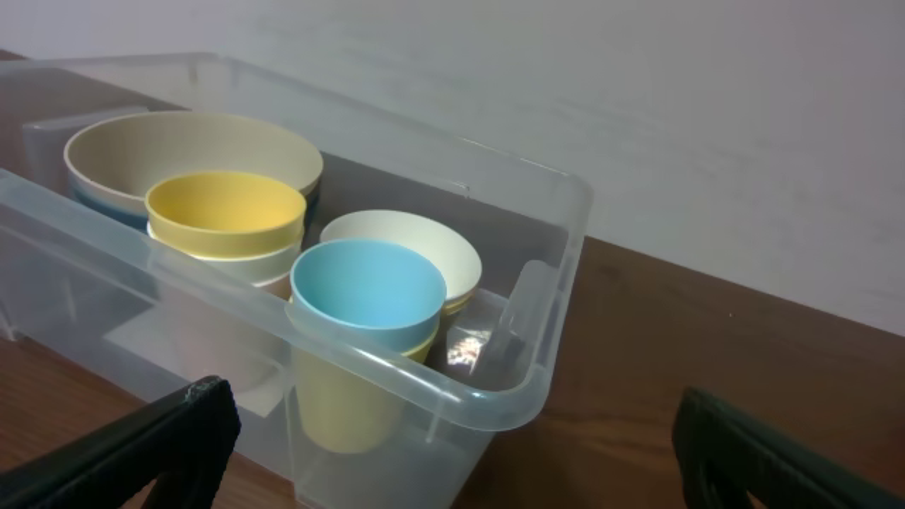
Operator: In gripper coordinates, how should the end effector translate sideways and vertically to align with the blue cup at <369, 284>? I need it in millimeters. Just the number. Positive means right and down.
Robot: -44, 49
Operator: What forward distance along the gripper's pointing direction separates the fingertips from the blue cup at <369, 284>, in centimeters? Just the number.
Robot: 15
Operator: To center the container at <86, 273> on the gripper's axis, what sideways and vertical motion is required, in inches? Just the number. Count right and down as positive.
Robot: -7, 1
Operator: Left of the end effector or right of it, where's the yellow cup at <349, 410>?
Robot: left
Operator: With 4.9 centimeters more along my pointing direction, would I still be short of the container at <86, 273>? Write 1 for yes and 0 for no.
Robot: 1
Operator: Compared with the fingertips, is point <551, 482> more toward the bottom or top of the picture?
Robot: bottom
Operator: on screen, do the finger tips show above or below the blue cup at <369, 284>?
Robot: below
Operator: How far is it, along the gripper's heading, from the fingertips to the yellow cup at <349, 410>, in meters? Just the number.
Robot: 0.06
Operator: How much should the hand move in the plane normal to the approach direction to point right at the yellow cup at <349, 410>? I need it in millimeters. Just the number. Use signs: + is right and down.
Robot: -38, 57
